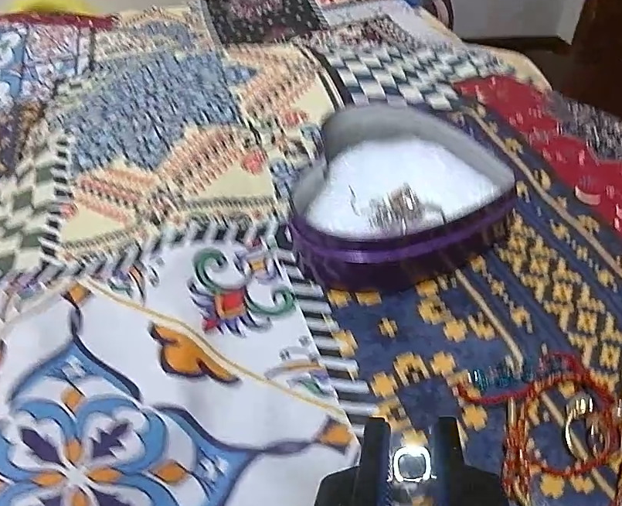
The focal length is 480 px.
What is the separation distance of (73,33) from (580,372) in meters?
0.57

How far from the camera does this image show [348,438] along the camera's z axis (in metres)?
0.15

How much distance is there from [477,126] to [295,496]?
23.5cm

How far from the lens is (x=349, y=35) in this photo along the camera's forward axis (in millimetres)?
574

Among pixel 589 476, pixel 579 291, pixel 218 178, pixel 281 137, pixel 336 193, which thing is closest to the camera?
pixel 589 476

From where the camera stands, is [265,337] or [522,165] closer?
[265,337]

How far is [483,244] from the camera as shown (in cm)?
20.4

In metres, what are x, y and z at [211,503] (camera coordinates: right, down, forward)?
(-0.033, 0.073, 0.127)

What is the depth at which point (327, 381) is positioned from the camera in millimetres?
169

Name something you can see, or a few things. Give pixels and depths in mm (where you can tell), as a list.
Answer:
- small square-set silver ring [409, 463]
- patchwork bedspread [50, 404]: 137 mm

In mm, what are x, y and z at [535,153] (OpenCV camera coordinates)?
(128, -62, 253)

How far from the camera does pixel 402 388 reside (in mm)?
164

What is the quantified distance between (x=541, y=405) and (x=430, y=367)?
0.145 feet

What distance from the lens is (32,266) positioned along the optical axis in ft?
0.64

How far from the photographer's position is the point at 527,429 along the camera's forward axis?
14.5 centimetres

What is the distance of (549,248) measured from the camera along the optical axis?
0.666 ft

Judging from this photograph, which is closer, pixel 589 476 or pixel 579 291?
pixel 589 476

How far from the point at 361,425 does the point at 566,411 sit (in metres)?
0.07
